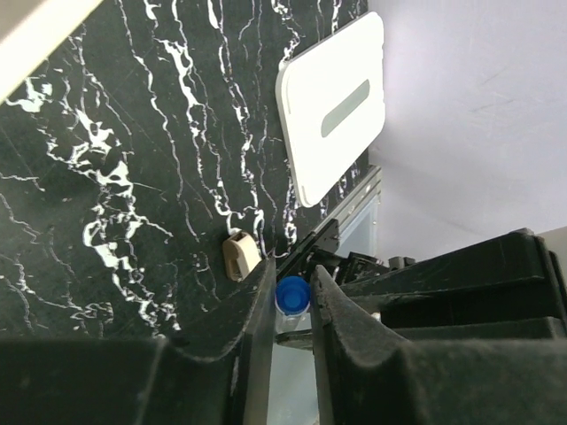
**The spot at (345, 152) is less than 49 inches from camera, true? True or false?**
true

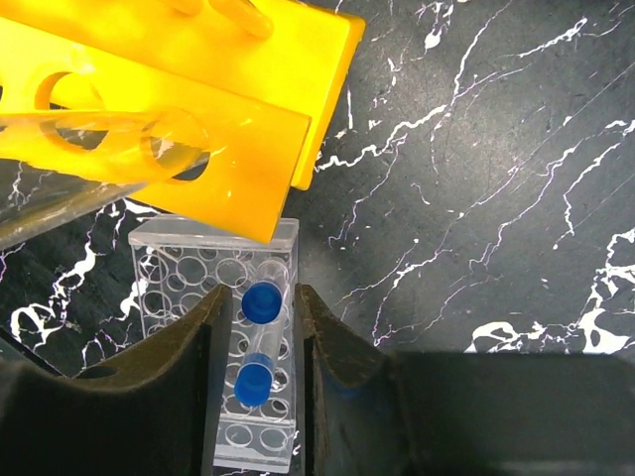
**The spot at (168, 393) is less than 1 inch from camera, true? True or false?**
false

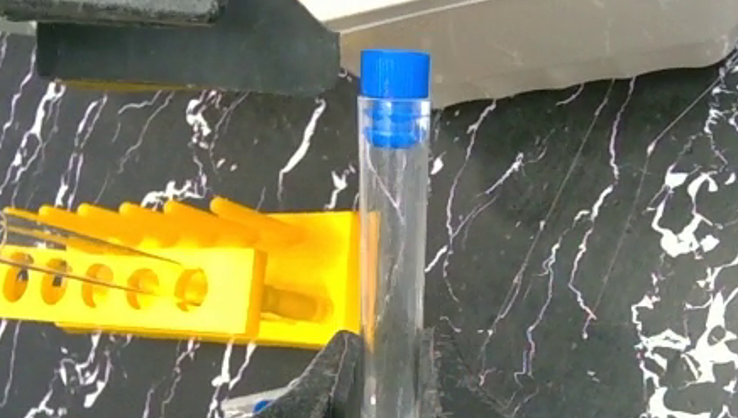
**The spot at (21, 41) is less than 10 inches from camera, true? True or false?**
false

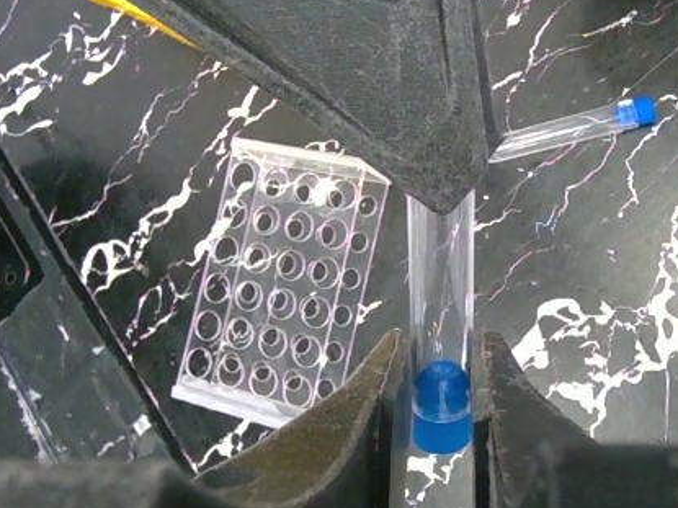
**The spot at (482, 165) is less than 10 inches from camera, true? True or false?**
true

